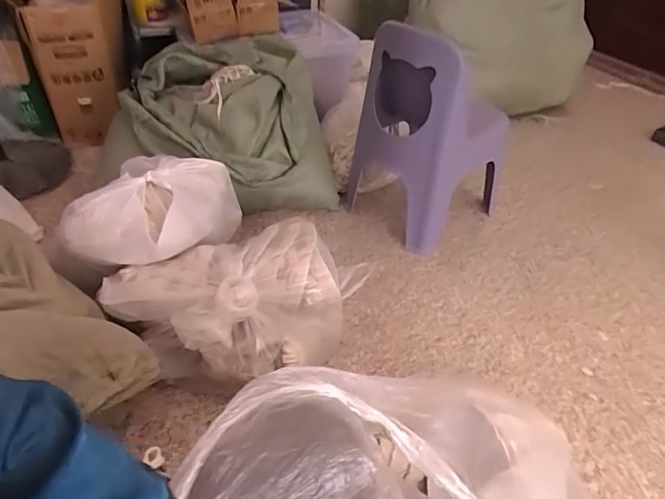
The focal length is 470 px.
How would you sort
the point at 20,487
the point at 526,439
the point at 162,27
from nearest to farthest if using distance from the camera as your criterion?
the point at 20,487, the point at 526,439, the point at 162,27

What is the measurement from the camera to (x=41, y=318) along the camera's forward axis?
2.569 feet

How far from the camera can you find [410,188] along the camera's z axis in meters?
1.343

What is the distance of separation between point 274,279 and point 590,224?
104.8cm

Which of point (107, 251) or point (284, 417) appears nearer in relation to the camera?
point (284, 417)

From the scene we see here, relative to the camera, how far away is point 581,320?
3.905 ft

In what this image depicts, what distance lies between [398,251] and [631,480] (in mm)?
730

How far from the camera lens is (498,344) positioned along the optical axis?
3.726ft

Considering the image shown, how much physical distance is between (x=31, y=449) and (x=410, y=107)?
1.210m

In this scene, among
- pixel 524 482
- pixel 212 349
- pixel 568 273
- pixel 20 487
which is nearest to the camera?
pixel 20 487

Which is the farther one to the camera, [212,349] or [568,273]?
[568,273]

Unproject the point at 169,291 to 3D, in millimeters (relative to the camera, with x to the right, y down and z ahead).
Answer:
(-322, 82, 927)

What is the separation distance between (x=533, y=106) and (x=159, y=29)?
5.259 ft

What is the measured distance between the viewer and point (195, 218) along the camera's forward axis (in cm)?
104.1

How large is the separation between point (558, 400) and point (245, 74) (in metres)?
1.159

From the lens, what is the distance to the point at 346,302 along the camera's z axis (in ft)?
4.036

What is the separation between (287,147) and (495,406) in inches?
33.82

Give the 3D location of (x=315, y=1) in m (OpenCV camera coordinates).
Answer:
(-0.061, -0.876, 1.663)

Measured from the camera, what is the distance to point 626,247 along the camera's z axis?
1.413 metres

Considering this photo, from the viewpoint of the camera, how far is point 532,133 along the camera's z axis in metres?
1.890

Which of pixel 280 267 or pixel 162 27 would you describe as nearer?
pixel 280 267

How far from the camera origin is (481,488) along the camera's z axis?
582 mm

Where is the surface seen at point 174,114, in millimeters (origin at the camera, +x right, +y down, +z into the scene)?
(-458, -391, 1367)
